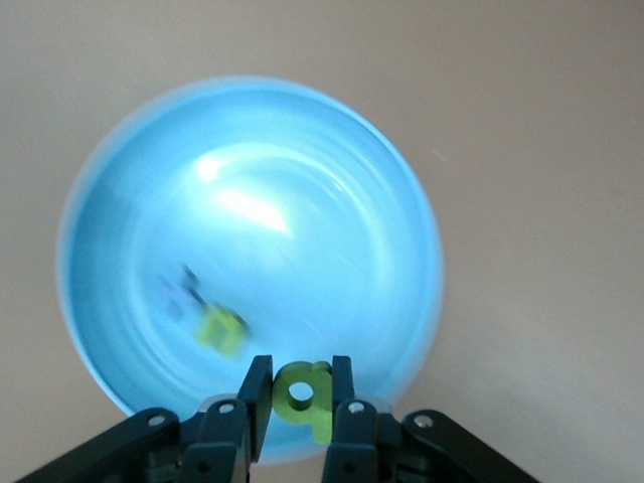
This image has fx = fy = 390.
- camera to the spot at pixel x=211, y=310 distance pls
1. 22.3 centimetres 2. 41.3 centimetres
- 1. 22.3 centimetres
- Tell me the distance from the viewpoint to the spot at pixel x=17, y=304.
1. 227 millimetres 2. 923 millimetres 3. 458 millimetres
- 1. 227 millimetres
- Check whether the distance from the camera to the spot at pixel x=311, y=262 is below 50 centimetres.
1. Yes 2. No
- 1. Yes
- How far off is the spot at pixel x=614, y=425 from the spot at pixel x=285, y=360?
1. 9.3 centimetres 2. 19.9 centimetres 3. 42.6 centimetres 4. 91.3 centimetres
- 2. 19.9 centimetres
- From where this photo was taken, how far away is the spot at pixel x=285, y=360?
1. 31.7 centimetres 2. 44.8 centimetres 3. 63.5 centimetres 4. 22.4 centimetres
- 4. 22.4 centimetres
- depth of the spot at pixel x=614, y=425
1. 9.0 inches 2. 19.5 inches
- 1. 9.0 inches
